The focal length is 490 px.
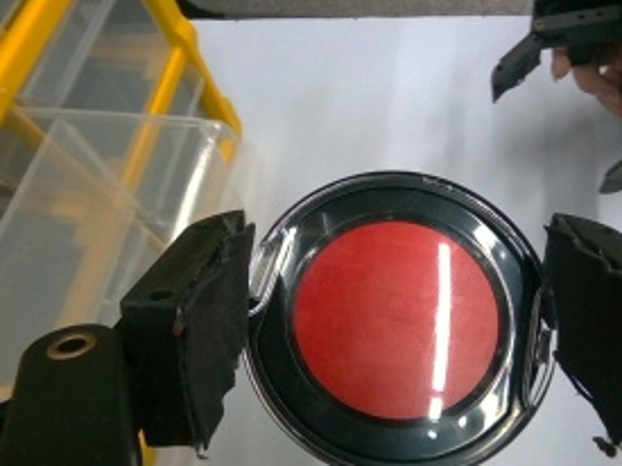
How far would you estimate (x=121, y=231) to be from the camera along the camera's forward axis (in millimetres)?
256

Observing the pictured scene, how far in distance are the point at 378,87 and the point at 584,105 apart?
0.18m

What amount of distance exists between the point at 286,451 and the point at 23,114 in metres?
0.24

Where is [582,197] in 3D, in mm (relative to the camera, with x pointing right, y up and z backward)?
(210, 27, -362)

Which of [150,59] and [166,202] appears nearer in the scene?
[166,202]

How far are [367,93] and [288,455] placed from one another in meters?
0.31

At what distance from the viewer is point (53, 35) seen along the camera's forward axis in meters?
0.23

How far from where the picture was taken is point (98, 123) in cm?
21.4

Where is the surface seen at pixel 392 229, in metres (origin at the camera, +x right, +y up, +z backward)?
(0.015, 0.001, -0.087)

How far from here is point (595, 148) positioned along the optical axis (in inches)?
14.86

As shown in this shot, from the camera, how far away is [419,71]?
1.460 ft

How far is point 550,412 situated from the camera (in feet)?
0.99

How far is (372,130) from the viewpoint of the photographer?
1.398ft

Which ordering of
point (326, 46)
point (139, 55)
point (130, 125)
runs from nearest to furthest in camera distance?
point (130, 125) < point (139, 55) < point (326, 46)

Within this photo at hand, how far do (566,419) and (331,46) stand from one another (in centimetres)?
37.9

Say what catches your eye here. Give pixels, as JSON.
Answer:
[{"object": "clear drawer", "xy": [75, 240]}]

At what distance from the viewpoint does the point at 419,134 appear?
0.41 metres
